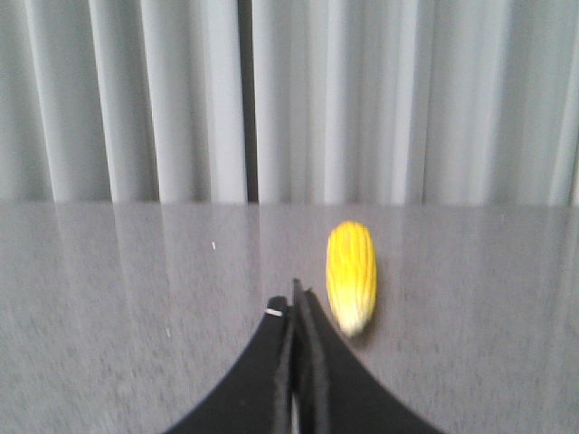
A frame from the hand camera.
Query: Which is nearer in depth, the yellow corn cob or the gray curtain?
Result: yellow corn cob
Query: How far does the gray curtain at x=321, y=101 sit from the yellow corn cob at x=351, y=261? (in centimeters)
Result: 38.2
